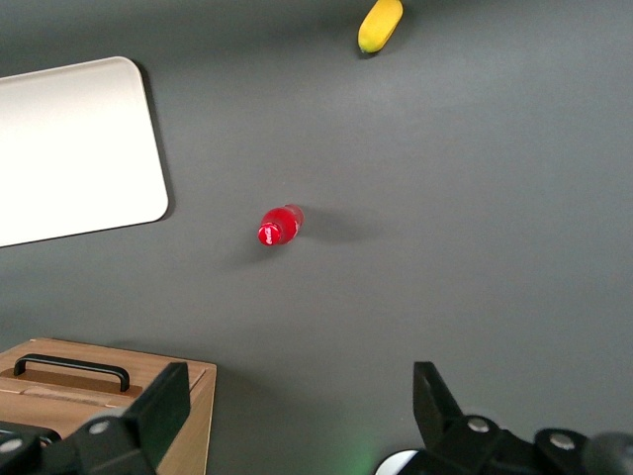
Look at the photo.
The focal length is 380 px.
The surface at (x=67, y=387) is 13.9 cm above the table.
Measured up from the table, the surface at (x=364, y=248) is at 0.0 cm.
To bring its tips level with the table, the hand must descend 48.7 cm.
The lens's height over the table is 63.2 cm.
